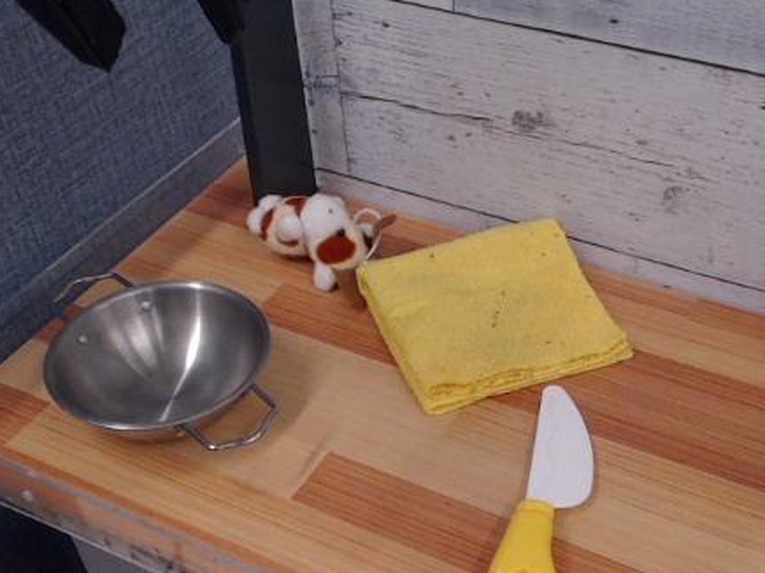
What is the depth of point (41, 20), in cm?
37.8
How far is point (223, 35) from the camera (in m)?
0.382
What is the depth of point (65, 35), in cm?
38.5
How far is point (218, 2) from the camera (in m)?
0.368
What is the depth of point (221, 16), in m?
0.374
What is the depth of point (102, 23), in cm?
39.9
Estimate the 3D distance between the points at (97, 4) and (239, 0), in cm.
5.5
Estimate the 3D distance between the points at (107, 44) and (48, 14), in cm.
2.8
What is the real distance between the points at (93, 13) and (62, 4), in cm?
1.9
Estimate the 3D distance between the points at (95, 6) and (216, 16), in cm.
5.6
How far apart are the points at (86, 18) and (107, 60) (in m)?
0.016
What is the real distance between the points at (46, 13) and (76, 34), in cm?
1.2
